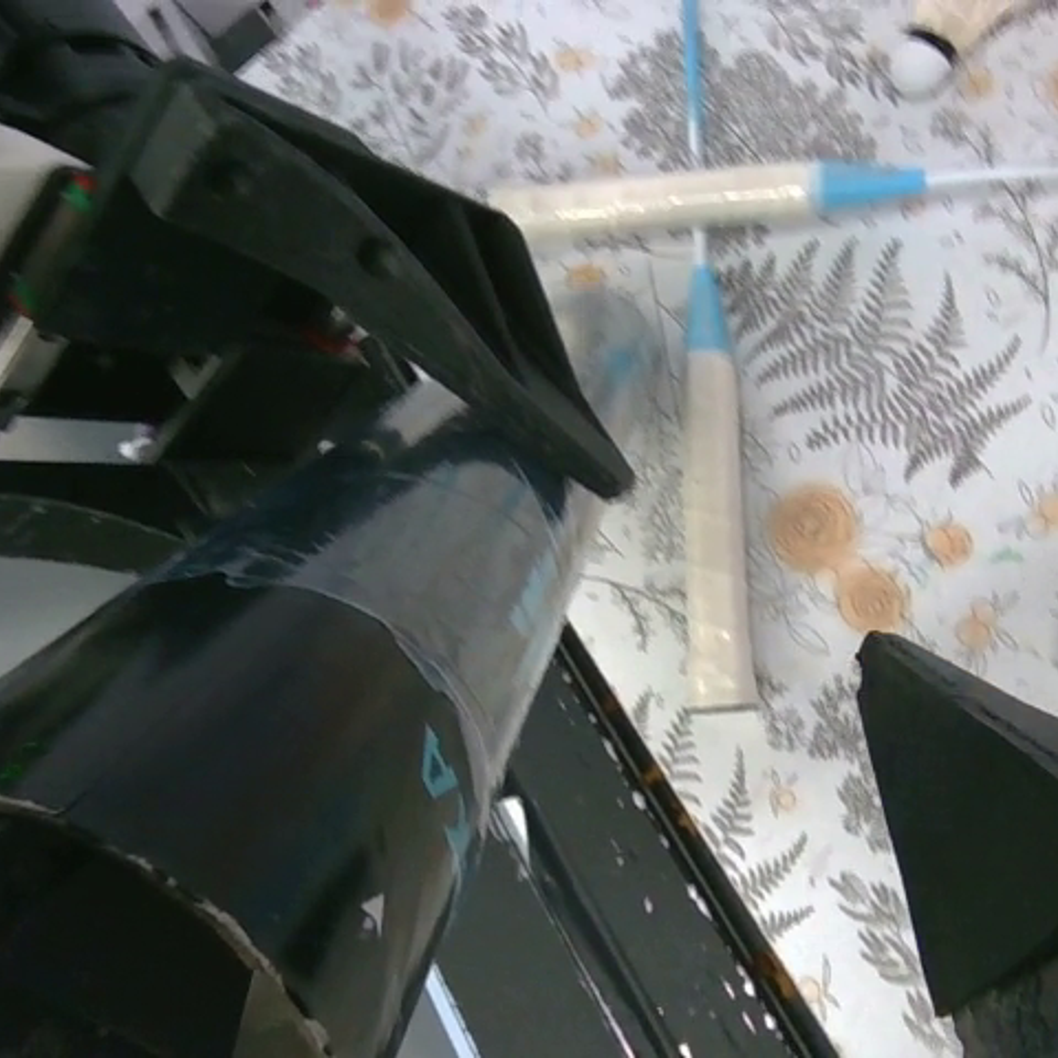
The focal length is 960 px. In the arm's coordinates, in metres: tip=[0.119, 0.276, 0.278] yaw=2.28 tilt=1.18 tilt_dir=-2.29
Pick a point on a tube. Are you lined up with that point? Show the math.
Tube: at (289, 686)
Spot straight below the gripper: (812, 755)
Error right in the picture ~ -0.016 m
Error up in the picture ~ -0.010 m, after correcting for the viewing angle (in raw pixels, the point is above the landing spot)
Picture right, in the arm's axes = (cos(yaw), sin(yaw)) = (cos(2.28), sin(2.28)) = (-0.651, 0.759)
Picture up, in the arm's axes = (-sin(yaw), cos(yaw)) = (-0.759, -0.651)
Move = error right * picture right + error up * picture up = -0.016 * (-0.651, 0.759) + (-0.010) * (-0.759, -0.651) = (0.018, -0.006) m
Goal = tip + move = (0.119, 0.276) + (0.018, -0.006) = (0.137, 0.270) m
Length of the move = sqrt(0.018**2 + (-0.006)**2) = 0.019 m
Lined up (within 0.02 m)? 0.019 < 0.02, so yes
